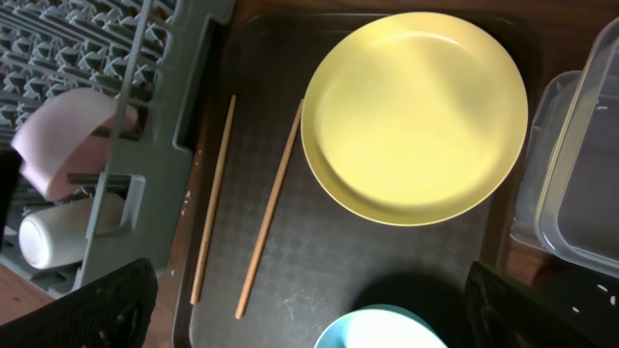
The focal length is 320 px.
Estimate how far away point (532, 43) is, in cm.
25.6
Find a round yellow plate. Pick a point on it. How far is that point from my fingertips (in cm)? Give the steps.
Where the fingertips would meet: pixel (306, 287), depth ≈ 9.5 cm
Round yellow plate: pixel (413, 121), depth ≈ 28.3 cm
Forward = object depth − fingertip depth = 28.3 − 9.5 = 18.8 cm
Right of the fingertips ≈ 9.6 cm
Down from the fingertips ≈ -8.1 cm
Distance = √(forward² + right² + down²) = √(18.8² + 9.6² + (-8.1)²) = 22.6 cm
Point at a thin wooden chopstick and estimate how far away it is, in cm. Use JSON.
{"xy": [278, 183], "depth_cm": 32.6}
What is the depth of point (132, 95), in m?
0.288
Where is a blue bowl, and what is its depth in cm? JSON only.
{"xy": [381, 325], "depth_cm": 27.2}
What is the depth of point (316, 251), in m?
0.311
